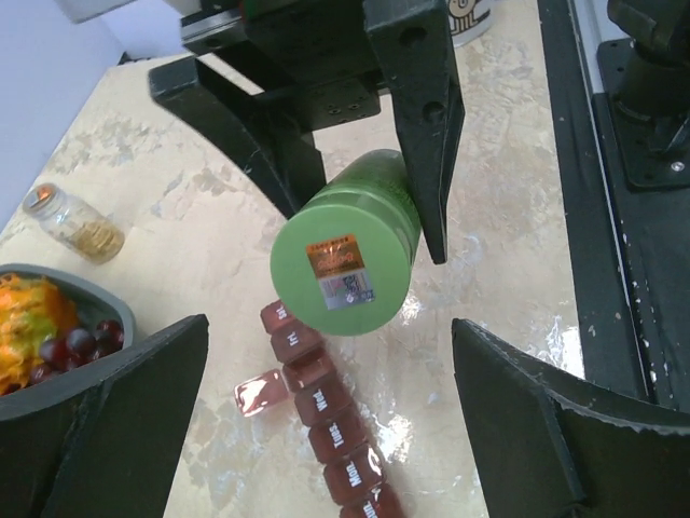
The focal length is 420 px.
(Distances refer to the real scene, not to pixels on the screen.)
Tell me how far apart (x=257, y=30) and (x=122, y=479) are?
5.07 inches

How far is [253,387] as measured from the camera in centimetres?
33.2

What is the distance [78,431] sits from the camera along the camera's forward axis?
0.077 m

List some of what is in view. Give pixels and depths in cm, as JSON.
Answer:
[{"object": "cap", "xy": [343, 259], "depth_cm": 14.2}]

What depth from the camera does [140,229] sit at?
0.501 meters

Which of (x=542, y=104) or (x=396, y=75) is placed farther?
(x=542, y=104)

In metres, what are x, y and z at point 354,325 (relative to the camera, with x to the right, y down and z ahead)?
(0.001, 0.023, 0.151)

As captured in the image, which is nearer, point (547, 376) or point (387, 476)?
point (547, 376)

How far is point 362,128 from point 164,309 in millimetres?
296

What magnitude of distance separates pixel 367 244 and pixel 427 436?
0.727 ft

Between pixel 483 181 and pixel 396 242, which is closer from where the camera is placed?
pixel 396 242

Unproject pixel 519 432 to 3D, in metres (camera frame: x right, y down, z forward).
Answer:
(0.036, 0.037, 0.090)

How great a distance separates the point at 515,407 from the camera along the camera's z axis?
9.2 centimetres

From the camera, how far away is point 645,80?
35.8 cm

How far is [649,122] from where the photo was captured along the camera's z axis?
377 millimetres

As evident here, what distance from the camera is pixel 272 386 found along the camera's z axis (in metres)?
0.331

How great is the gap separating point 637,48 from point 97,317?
1.834ft

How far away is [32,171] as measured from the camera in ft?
2.009
